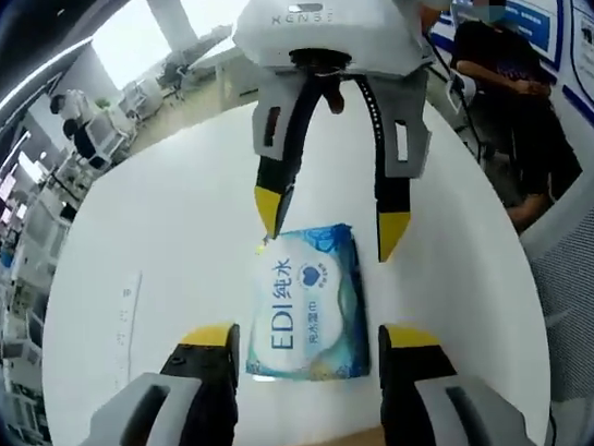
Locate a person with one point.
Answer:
(506, 63)

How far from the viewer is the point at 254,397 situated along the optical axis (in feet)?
0.61

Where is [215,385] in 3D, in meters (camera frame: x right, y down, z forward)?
(-0.028, 0.054, 0.060)

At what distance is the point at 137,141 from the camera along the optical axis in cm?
287.2

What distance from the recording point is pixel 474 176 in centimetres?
25.9

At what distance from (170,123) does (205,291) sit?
335.1 cm

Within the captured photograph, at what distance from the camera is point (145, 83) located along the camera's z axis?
298.1 cm

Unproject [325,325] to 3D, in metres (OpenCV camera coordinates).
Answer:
(0.020, 0.074, 0.156)

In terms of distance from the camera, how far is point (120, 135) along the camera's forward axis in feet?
6.73

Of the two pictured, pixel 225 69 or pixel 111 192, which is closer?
pixel 111 192

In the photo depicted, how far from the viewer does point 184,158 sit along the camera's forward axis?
0.47 metres

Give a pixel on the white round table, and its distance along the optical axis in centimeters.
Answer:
(161,250), 33.2 centimeters

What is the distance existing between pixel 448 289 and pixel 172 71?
4738 mm

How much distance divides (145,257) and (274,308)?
29.4cm

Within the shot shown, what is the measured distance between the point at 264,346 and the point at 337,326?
59mm

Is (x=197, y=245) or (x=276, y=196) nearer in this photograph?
(x=276, y=196)

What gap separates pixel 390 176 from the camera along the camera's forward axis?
12.4cm

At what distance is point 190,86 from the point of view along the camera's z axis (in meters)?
3.35

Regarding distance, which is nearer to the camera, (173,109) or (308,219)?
(308,219)
